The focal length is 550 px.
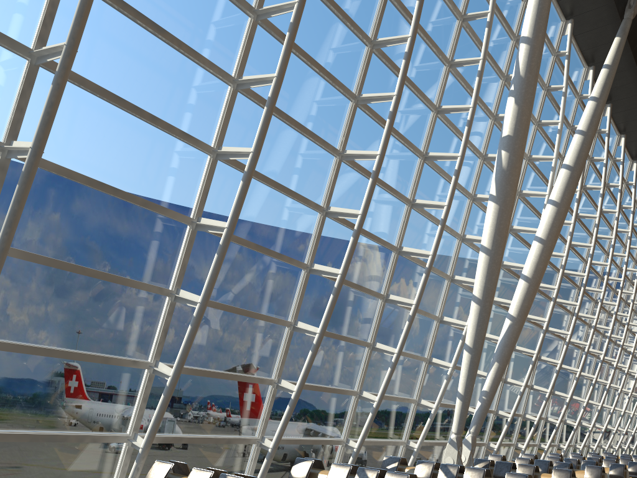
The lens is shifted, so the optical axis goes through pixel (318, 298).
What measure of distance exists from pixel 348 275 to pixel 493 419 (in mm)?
9859

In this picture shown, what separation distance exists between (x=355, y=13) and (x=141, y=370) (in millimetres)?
7389

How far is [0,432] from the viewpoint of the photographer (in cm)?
678

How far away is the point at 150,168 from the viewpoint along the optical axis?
301 inches

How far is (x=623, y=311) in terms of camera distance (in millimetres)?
28818

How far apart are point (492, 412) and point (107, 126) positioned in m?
15.2

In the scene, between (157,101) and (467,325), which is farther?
(467,325)

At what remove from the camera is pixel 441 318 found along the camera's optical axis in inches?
565

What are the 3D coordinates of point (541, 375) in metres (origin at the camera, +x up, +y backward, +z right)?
(-3.00, -21.34, 8.68)

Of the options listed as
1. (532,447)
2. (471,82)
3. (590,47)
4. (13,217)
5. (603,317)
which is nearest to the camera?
(13,217)

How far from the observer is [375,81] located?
10.8m

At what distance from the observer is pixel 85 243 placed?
7153 mm

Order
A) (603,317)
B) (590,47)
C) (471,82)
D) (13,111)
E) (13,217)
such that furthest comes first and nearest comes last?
1. (603,317)
2. (590,47)
3. (471,82)
4. (13,111)
5. (13,217)

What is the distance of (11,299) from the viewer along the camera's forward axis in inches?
260

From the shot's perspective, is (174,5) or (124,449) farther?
(124,449)

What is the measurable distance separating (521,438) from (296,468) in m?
14.1

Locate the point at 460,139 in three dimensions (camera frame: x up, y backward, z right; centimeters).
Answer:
(396, -1363, 352)

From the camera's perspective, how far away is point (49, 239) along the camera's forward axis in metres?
6.81

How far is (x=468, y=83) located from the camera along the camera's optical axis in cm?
1329

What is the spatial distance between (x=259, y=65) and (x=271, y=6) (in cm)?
87

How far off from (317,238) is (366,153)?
1.79 m

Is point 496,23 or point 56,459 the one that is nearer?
point 56,459

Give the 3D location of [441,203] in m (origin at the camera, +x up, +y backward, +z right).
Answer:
(2.08, -11.94, 2.69)
